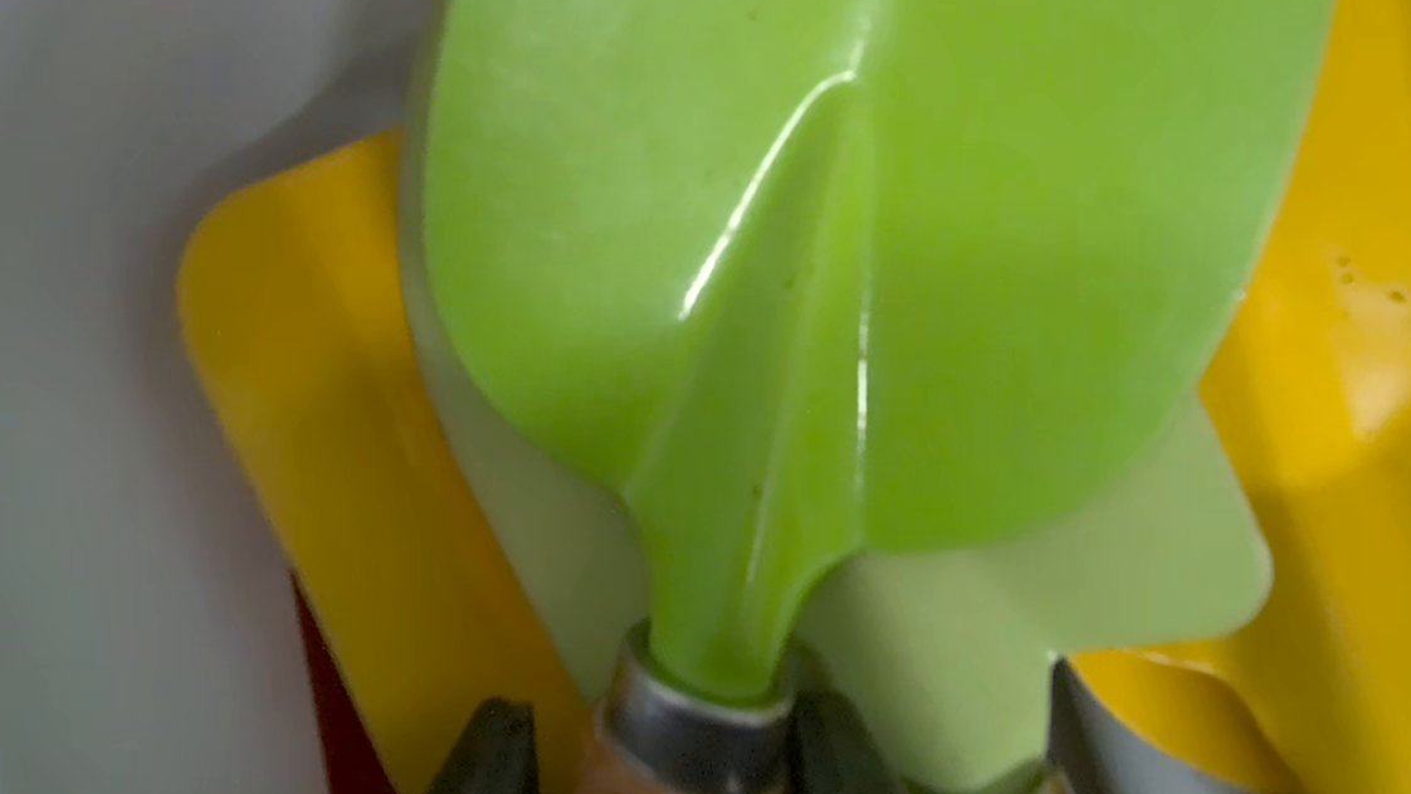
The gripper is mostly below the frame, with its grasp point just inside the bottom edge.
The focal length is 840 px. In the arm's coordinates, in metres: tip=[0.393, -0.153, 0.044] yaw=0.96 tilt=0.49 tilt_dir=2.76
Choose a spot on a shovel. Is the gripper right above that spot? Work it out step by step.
Shovel: at (863, 130)
Spot straight below the gripper: (646, 749)
Error right in the picture ~ 0.021 m
Error up in the picture ~ 0.061 m
Picture right, in the arm's axes = (cos(yaw), sin(yaw)) = (cos(0.96), sin(0.96)) = (0.574, 0.819)
Picture up, in the arm's axes = (-sin(yaw), cos(yaw)) = (-0.819, 0.574)
Move = error right * picture right + error up * picture up = 0.021 * (0.574, 0.819) + 0.061 * (-0.819, 0.574) = (-0.038, 0.052) m
Goal = tip + move = (0.393, -0.153) + (-0.038, 0.052) = (0.355, -0.101) m
Length of the move = sqrt((-0.038)**2 + 0.052**2) = 0.064 m
Lined up (within 0.02 m)? 0.064 >= 0.02, so no
